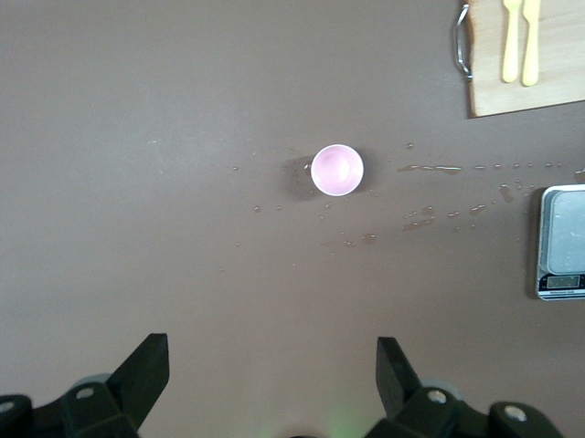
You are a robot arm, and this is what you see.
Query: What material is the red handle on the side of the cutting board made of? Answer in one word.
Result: Metal-colored
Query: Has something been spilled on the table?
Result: Yes, drops of liquid.
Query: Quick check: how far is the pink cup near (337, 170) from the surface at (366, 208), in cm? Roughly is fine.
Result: Around 9cm
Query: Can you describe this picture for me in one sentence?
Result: Two black gripper fingers reach over a grayish tabletop with scattered liquid drops, a small pink cup, a wooden board holding two pale yellow utensils, and what looks like a digital scale at the right edge.
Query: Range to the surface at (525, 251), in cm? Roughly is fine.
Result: Around 63cm
